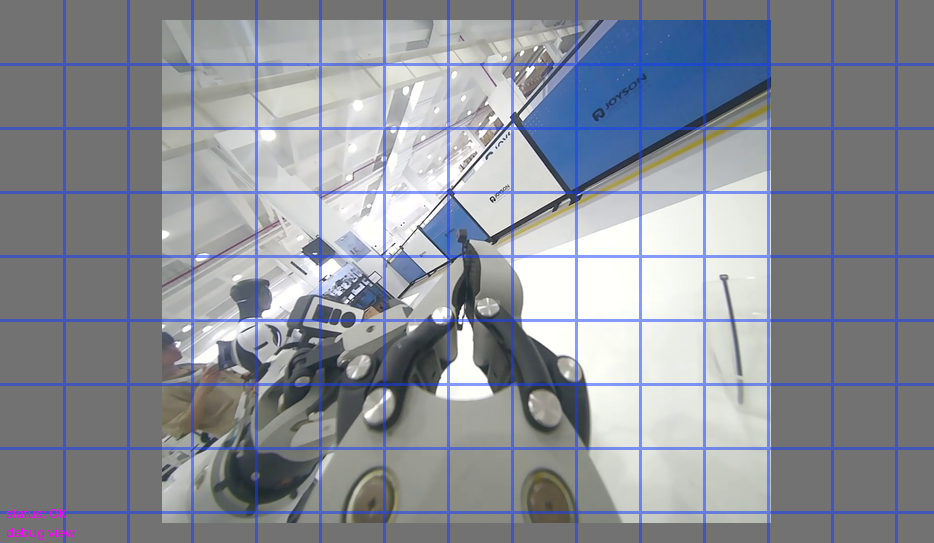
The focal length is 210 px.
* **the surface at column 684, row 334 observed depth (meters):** 0.22
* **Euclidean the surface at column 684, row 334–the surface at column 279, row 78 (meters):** 4.07
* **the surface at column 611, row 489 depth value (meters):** 0.17
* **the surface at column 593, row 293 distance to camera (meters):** 0.35
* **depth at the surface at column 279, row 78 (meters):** 2.48
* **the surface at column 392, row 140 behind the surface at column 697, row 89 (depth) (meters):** 3.46
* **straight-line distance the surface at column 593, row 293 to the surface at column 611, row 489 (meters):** 0.23
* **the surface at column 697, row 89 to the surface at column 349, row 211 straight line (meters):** 5.94
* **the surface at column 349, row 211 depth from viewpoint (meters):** 5.10
